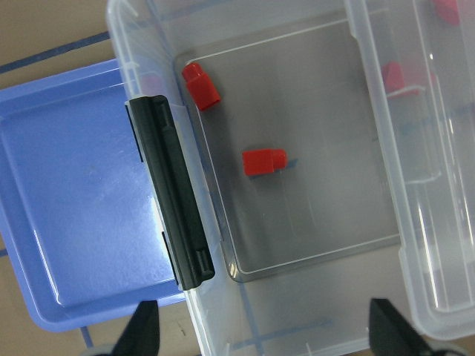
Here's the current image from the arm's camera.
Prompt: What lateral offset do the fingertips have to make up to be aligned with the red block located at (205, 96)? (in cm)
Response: The lateral offset of the red block located at (205, 96) from the gripper fingertips is 5.6 cm to the left.

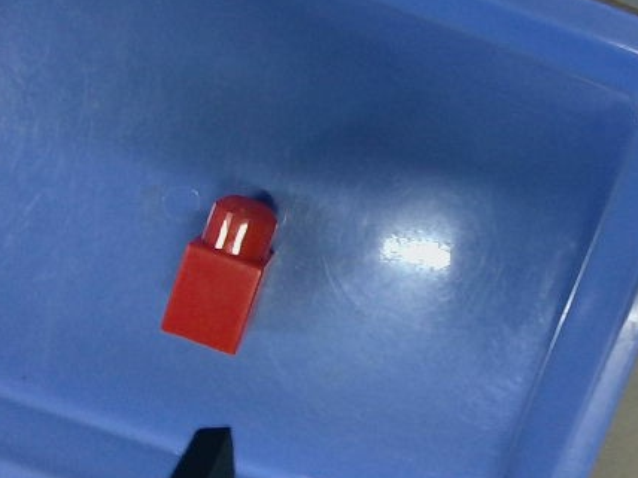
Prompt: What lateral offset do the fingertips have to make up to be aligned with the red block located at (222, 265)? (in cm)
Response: The lateral offset of the red block located at (222, 265) from the gripper fingertips is 7.8 cm to the left.

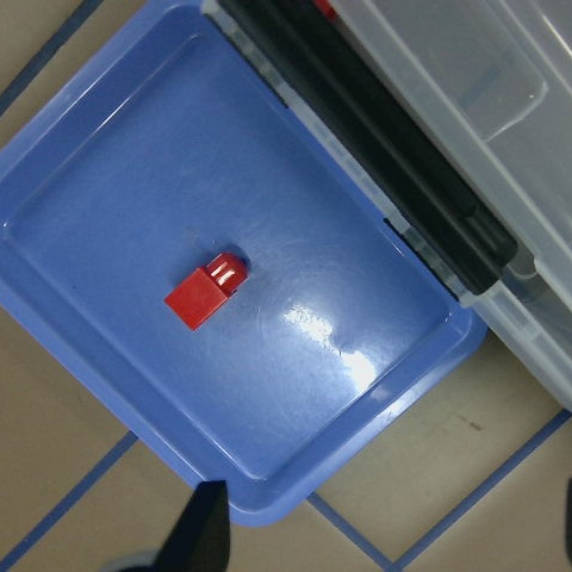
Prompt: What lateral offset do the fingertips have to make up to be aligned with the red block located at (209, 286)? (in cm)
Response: The lateral offset of the red block located at (209, 286) from the gripper fingertips is 11.8 cm to the left.

